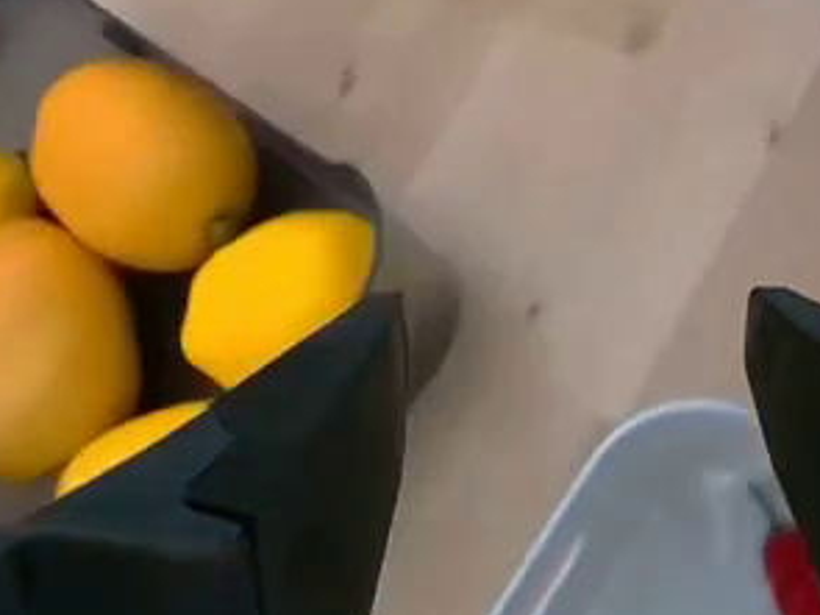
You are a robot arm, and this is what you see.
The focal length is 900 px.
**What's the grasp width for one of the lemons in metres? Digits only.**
0.068

